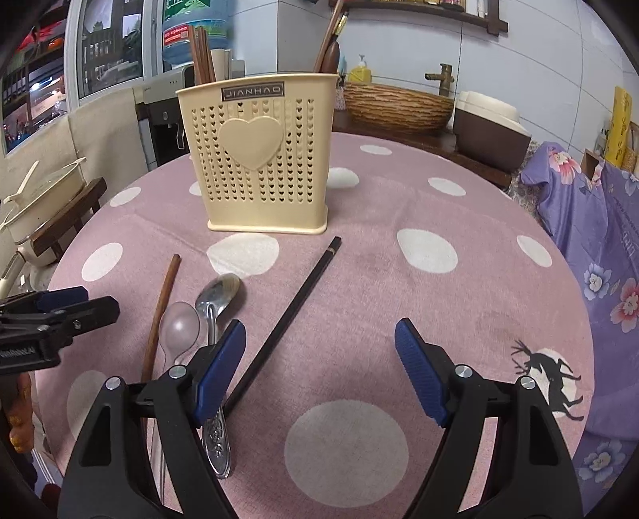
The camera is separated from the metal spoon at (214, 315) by 15.8 centimetres.
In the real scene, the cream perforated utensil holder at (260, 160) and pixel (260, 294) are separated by 11.4 centimetres, point to point.
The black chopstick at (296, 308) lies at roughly 17.8 centimetres from the camera.
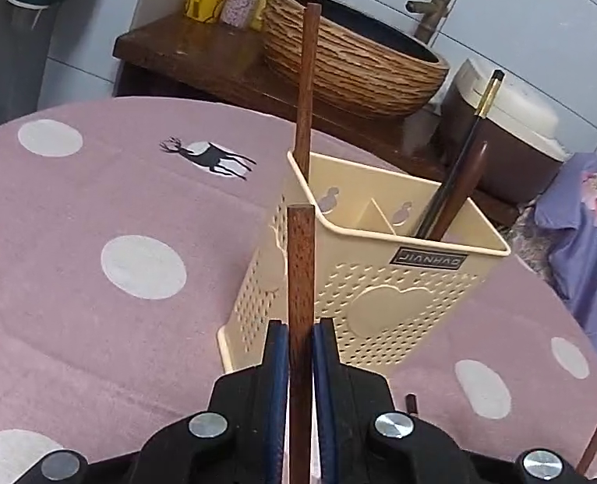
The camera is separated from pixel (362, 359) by 32.1 centimetres.
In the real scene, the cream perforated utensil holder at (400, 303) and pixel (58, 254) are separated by 25.0 centimetres, point to point.
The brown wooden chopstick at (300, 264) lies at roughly 11.0 centimetres from the camera.
